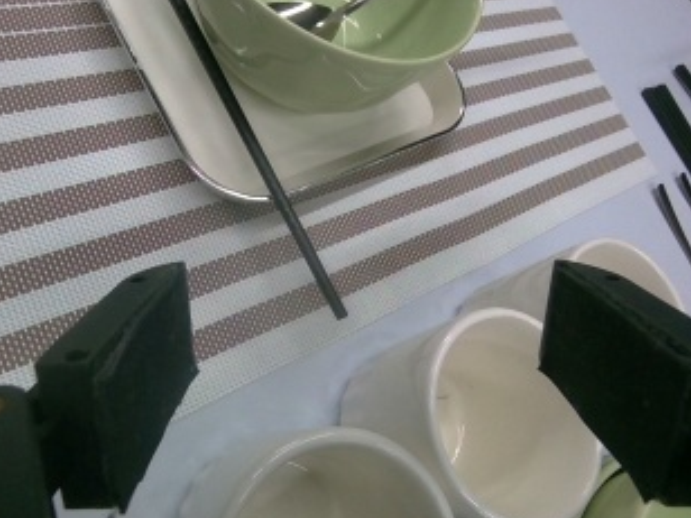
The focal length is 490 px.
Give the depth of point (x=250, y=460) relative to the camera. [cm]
It's about 11.2 centimetres away.
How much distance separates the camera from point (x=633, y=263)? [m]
Roughly 0.191 metres from the viewpoint.
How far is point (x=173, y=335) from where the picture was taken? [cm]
About 8.7 centimetres.
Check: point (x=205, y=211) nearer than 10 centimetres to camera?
No.
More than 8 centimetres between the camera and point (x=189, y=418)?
Yes.
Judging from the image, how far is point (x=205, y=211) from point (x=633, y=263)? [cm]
I get 16.8 centimetres.
